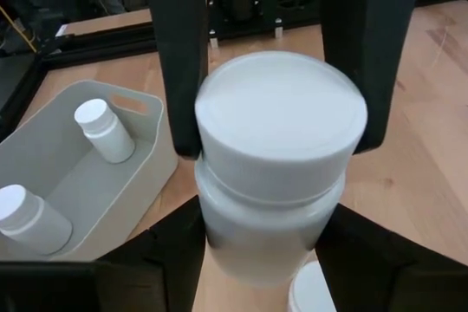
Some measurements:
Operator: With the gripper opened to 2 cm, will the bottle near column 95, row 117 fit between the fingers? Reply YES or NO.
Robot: NO
